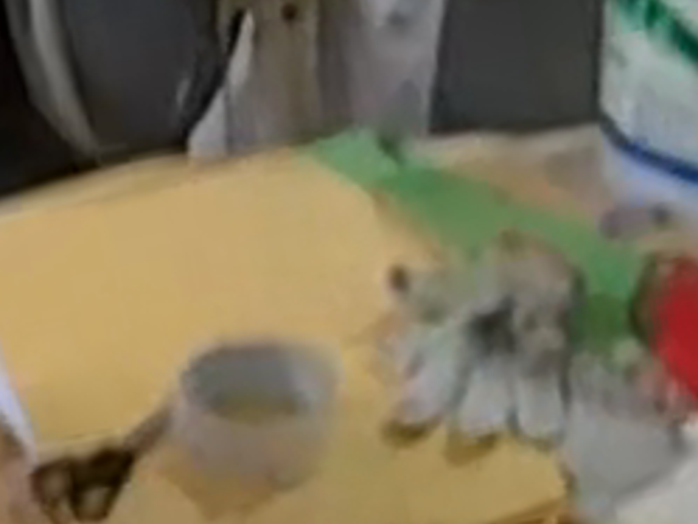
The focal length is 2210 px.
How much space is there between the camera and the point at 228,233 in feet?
4.91

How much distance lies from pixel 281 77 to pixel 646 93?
284 mm

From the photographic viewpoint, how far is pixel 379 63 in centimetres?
280.8

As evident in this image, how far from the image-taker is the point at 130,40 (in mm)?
1617

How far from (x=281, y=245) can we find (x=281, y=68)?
0.637 feet

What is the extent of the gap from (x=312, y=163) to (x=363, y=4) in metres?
1.31

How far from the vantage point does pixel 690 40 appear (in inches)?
57.75

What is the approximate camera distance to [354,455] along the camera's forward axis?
48.08 inches

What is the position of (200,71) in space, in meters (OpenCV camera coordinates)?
(-0.110, -0.141, 1.636)

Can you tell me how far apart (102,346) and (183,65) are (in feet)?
0.80

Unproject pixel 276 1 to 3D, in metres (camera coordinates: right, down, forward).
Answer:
(-0.053, -0.188, 1.598)

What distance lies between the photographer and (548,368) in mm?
1305

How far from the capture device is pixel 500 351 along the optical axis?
1.30 meters

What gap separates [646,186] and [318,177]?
221mm

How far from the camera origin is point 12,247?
1.50 meters

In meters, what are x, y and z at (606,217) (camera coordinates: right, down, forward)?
(0.173, -0.030, 1.517)

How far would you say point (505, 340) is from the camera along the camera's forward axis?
1.31 metres

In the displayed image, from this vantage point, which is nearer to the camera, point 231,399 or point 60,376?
point 231,399

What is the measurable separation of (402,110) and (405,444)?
4.756 ft
